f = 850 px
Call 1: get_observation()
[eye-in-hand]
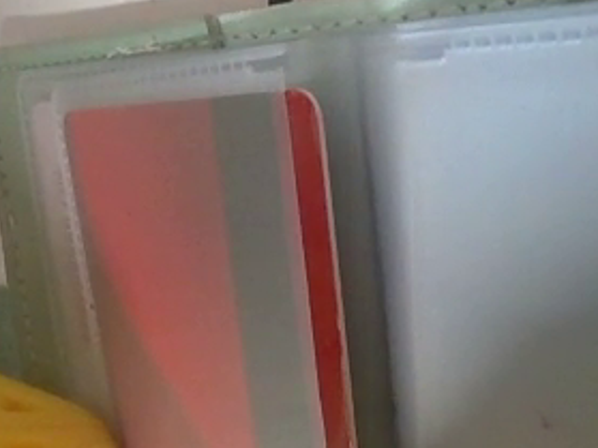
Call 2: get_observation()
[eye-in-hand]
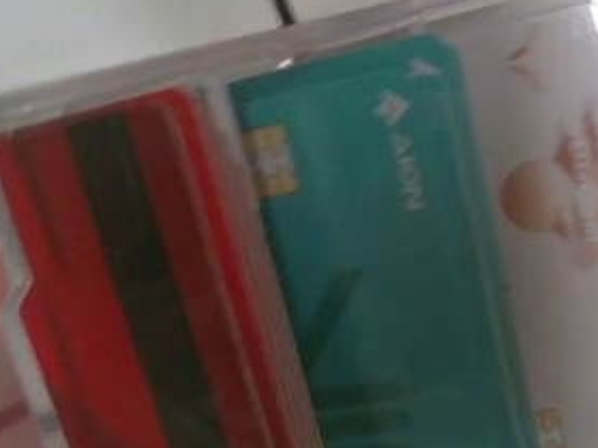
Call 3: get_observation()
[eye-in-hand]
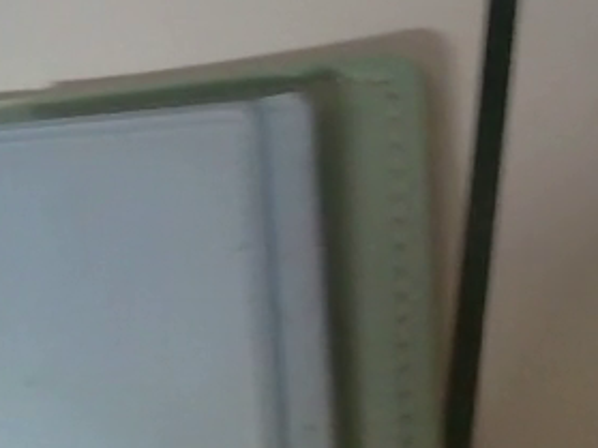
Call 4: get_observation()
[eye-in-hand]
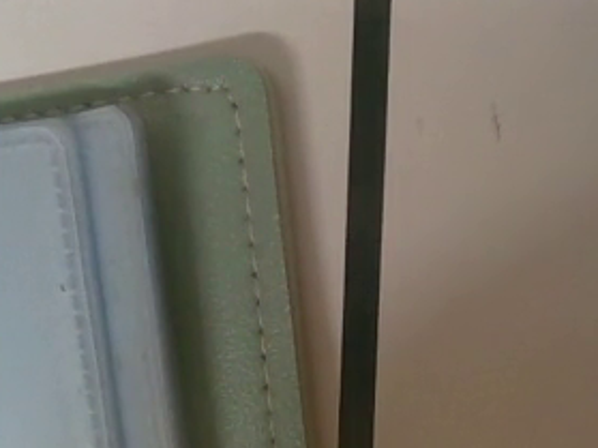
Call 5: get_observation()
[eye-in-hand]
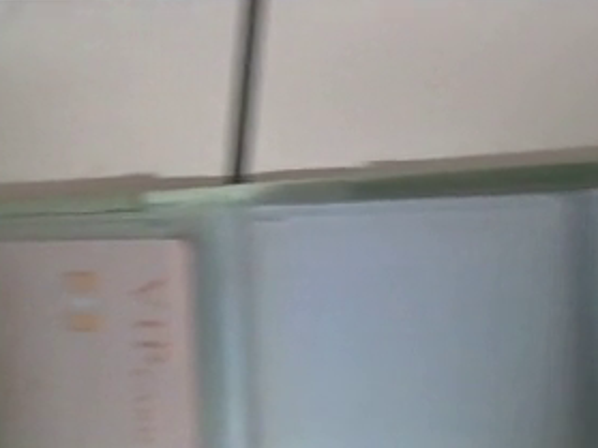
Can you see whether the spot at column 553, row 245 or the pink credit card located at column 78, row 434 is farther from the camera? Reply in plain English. Farther: the pink credit card located at column 78, row 434
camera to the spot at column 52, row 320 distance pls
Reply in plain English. That's 17.3 centimetres.
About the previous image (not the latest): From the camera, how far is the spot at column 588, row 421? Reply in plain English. I'd say 8.4 centimetres.
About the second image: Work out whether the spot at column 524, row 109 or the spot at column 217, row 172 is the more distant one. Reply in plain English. The spot at column 524, row 109 is the more distant one.
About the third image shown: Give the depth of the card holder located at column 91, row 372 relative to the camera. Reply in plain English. About 12.1 centimetres from the camera.
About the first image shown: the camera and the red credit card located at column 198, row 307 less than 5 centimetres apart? no
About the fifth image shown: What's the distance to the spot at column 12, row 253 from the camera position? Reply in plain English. It's 18.2 centimetres away.
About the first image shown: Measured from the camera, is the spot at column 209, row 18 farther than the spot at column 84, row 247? no
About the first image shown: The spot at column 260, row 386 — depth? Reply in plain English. Roughly 10.6 centimetres.
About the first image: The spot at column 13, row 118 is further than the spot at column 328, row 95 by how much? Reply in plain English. Around 4.7 centimetres deeper.
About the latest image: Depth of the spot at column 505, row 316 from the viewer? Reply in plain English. Its depth is about 12.4 centimetres.
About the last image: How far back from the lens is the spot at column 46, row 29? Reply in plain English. That's 17.8 centimetres.
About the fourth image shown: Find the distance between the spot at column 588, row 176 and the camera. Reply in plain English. 8.3 centimetres or so.
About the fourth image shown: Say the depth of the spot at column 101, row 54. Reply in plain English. Looks like 9.8 centimetres.
